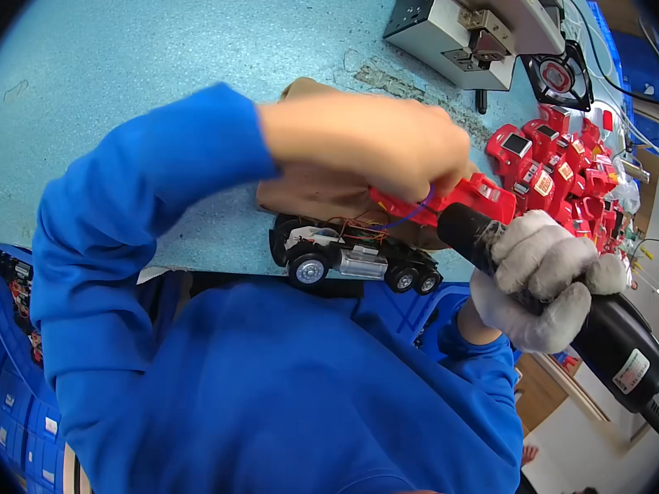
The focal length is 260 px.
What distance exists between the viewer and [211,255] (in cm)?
25.0

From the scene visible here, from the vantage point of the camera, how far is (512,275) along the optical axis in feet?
0.359

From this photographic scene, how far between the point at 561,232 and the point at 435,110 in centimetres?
10.4

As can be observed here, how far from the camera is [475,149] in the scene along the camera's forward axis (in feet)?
0.967

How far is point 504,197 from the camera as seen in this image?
19.9 cm

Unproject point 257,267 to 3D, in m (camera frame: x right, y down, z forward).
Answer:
(-0.080, 0.023, 0.275)

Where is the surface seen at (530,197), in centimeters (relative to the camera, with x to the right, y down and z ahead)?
(30.2, -7.7, 28.8)

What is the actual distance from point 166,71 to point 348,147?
206 millimetres

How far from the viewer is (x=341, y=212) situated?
246 mm

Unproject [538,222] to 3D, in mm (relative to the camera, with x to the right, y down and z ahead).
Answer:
(118, -15, 108)

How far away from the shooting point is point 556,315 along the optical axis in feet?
0.262

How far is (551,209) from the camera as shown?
32.1cm

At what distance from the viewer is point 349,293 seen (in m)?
0.355

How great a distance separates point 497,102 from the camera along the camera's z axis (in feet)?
0.885
